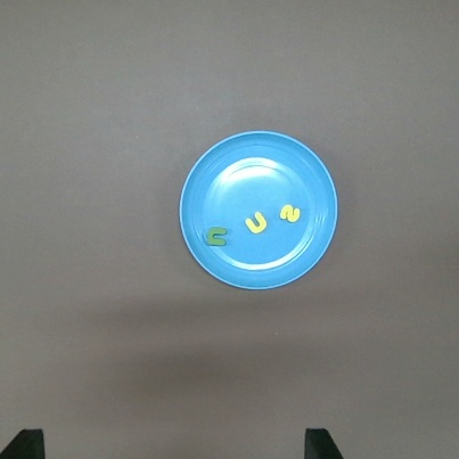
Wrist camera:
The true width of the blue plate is 195 millimeters.
